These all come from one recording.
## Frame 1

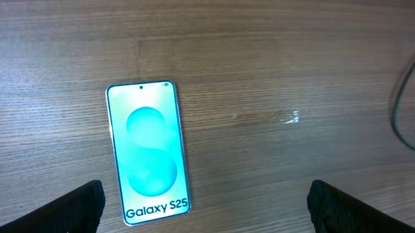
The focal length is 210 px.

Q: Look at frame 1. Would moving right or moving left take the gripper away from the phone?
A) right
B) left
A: A
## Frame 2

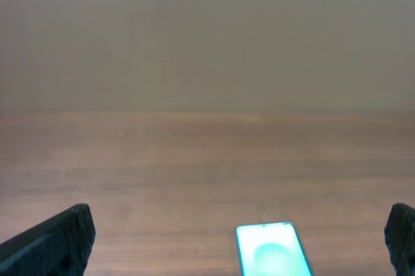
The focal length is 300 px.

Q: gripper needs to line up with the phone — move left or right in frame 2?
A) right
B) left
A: A
